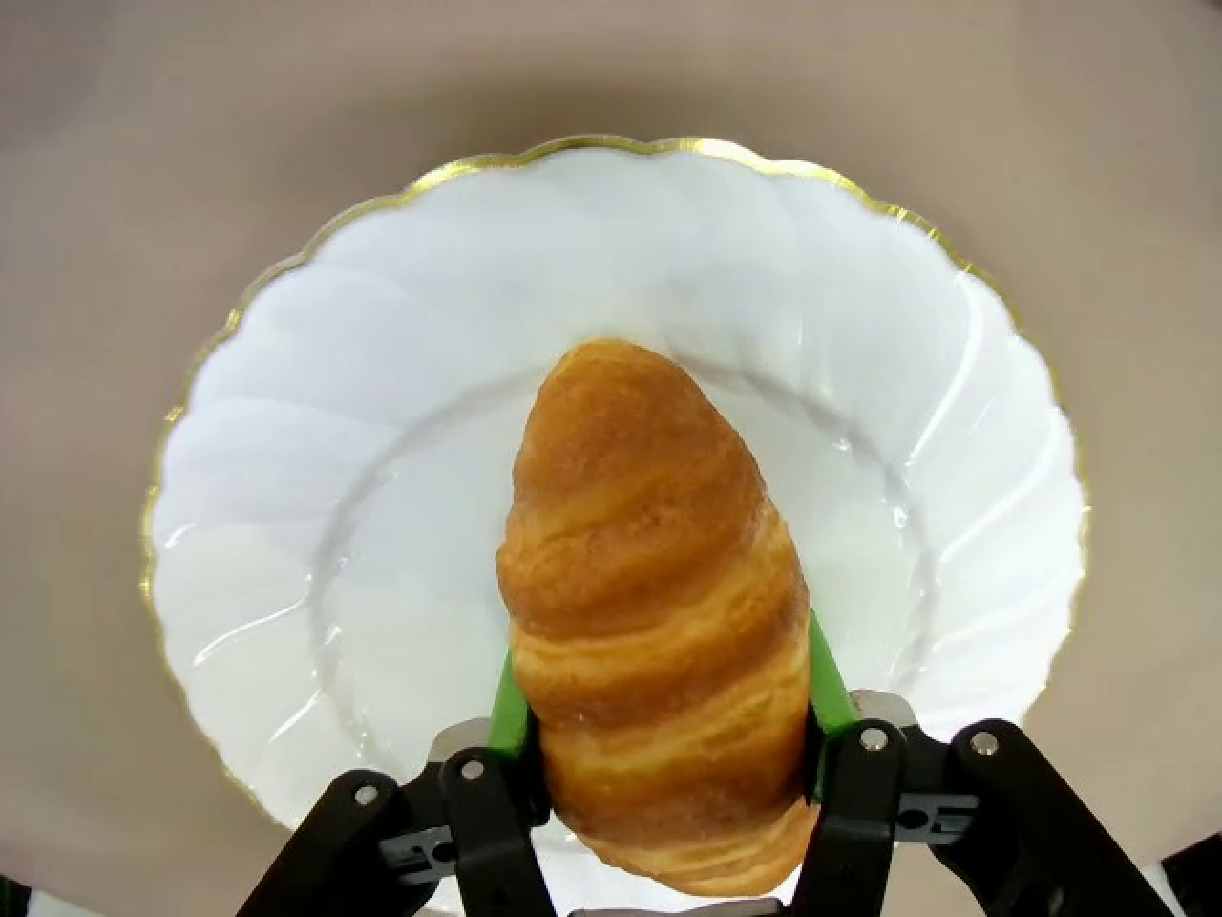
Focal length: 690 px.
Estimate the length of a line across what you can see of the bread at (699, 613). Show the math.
Real span: about 5.4 cm
Opposite edges: (510, 643), (808, 596)
Span in the image = sqrt((808 - 510)^2 + (643 - 596)^2) = 302 px
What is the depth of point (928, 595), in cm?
14.8
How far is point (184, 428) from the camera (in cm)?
11.7
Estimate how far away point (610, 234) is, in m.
0.109
